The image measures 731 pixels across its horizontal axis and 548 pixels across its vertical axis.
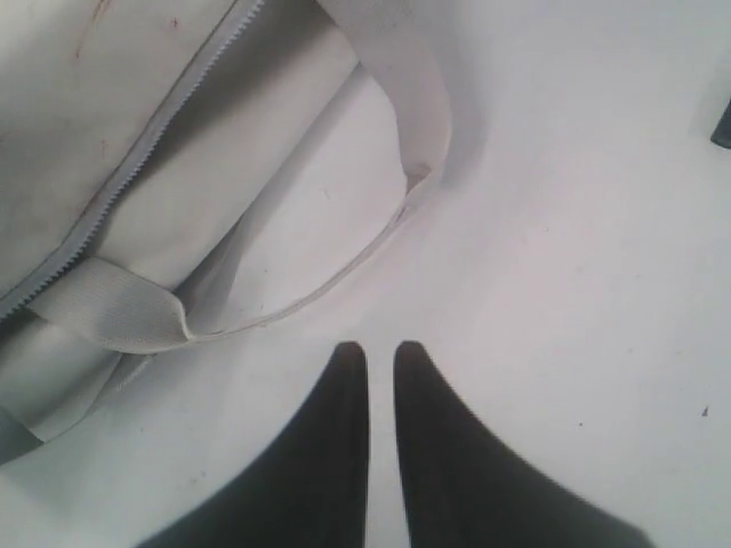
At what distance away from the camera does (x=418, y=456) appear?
0.078m

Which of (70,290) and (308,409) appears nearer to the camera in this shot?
(308,409)

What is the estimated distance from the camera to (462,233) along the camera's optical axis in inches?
10.87

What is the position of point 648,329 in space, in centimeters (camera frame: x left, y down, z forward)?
(-12.8, 3.6, 25.7)

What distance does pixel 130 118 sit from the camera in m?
0.254

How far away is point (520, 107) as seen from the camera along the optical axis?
0.272m

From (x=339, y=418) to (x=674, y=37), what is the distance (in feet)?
0.836

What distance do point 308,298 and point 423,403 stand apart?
0.675 feet

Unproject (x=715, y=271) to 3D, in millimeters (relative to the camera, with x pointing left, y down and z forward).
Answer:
(-155, 9, 251)

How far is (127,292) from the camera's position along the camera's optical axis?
27.7cm

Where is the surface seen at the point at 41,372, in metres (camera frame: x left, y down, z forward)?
(0.148, 0.056, 0.261)

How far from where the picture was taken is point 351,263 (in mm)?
288

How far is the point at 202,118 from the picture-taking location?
0.279 meters

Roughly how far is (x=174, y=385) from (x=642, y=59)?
0.933ft

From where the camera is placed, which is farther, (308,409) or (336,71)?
(336,71)

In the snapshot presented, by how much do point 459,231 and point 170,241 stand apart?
14.3 cm

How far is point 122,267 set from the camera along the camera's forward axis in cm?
27.4

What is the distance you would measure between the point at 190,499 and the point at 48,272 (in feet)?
0.455

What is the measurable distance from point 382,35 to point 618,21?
11.0cm

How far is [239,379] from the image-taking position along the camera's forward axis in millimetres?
299
